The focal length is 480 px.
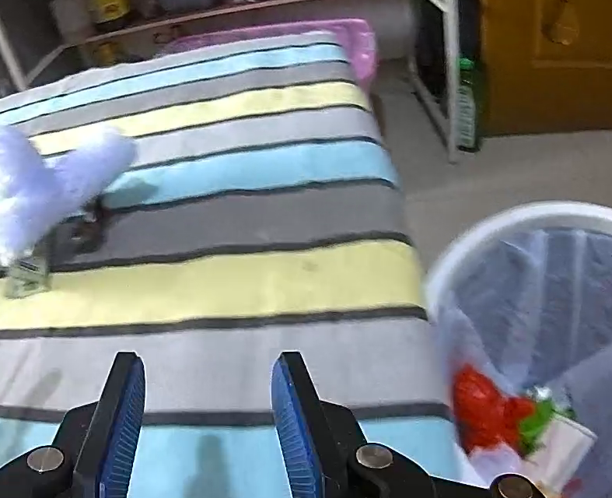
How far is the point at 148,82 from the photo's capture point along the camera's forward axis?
0.467m

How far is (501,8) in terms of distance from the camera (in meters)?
0.977

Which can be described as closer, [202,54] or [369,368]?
[369,368]

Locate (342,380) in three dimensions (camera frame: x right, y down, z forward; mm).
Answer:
(16, 54, 194)

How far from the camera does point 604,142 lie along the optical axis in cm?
116.3

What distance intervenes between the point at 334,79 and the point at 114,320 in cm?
28.5

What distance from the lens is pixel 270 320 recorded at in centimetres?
22.1

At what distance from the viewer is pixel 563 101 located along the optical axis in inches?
44.66

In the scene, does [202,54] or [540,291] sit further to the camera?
[202,54]

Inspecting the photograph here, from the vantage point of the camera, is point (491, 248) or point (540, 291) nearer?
point (491, 248)

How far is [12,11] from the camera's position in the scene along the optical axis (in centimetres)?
88.0

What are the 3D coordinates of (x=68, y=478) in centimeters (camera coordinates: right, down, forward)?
(-3.9, 4.0, 6.9)

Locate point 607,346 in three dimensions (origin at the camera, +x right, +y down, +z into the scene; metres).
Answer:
(0.253, 0.077, 0.331)

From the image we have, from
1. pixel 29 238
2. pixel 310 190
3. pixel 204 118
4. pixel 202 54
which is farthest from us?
pixel 202 54

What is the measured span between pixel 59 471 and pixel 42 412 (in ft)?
0.492

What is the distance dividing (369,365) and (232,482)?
7.4 centimetres

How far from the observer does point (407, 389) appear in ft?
0.617

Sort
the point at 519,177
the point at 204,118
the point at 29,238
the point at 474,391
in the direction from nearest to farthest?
the point at 29,238
the point at 474,391
the point at 204,118
the point at 519,177

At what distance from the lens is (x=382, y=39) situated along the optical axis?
1.326 meters

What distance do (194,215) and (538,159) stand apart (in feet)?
3.628

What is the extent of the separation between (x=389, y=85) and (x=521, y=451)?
4.304ft

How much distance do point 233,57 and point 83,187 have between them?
28.0 cm

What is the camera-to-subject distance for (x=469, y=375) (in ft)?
1.113
